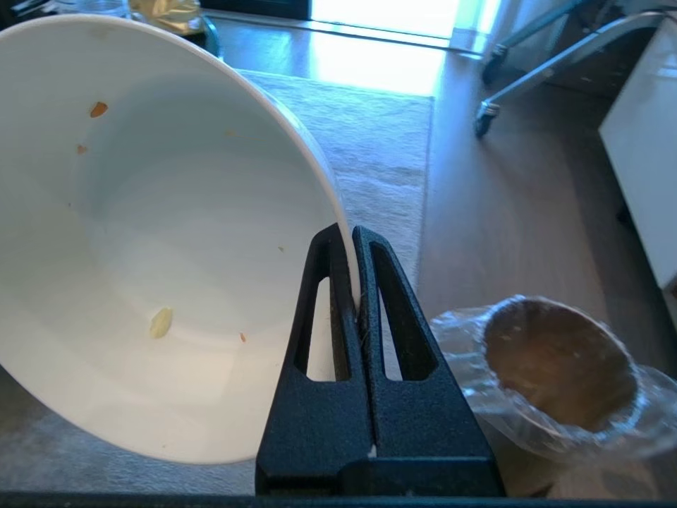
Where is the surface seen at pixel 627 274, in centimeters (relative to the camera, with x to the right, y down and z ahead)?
(69.2, 5.1, 112.2)

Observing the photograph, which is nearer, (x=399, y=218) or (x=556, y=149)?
(x=399, y=218)

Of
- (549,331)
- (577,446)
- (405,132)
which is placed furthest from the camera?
(405,132)

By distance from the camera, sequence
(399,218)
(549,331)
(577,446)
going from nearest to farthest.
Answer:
(577,446), (549,331), (399,218)

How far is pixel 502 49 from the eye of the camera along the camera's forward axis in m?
1.631

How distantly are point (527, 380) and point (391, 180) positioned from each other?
707 millimetres

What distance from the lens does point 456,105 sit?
62.79 inches

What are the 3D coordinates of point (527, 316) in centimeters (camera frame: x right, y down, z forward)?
(26.2, 8.7, 64.5)

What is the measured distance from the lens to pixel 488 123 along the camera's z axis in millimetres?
1424

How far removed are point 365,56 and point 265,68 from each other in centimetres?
40.6

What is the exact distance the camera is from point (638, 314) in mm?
1039

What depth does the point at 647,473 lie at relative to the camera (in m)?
0.790

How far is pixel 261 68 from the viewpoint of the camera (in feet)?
5.522

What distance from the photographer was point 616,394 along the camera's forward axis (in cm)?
57.9

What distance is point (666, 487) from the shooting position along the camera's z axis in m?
0.776

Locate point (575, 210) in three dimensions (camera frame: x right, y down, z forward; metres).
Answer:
(0.647, -0.118, 1.274)

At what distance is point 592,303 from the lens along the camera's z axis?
1.049 m

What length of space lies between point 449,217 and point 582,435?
76.5 cm

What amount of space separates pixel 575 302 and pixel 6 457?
1.148 m

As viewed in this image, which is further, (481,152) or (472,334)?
(481,152)

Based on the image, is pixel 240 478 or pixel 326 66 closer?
pixel 240 478

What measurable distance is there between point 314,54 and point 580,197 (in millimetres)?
1099

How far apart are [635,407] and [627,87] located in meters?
1.050
